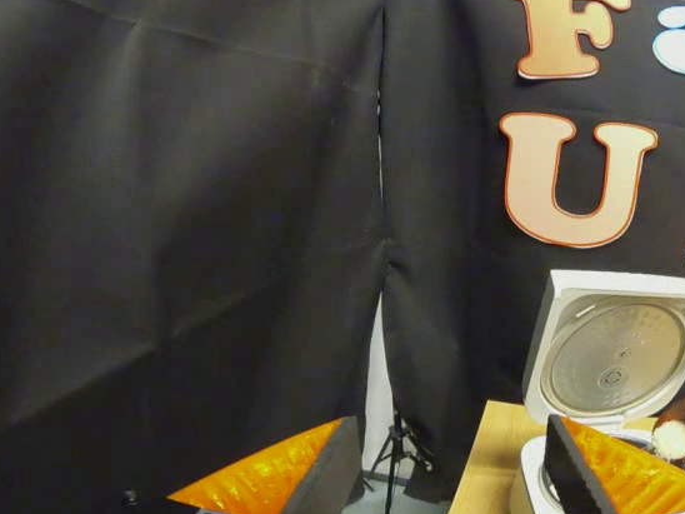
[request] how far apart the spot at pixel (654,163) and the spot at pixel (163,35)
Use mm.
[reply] 859 millimetres
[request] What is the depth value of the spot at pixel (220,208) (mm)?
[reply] 493 millimetres
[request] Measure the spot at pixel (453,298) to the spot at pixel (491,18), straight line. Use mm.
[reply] 787 millimetres
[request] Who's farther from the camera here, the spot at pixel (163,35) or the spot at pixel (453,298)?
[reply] the spot at pixel (453,298)
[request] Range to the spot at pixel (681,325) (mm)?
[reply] 343 millimetres
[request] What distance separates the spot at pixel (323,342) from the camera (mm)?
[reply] 785 millimetres
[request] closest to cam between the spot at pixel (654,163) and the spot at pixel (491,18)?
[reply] the spot at pixel (654,163)
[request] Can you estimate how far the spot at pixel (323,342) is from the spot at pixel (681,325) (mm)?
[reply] 631 millimetres
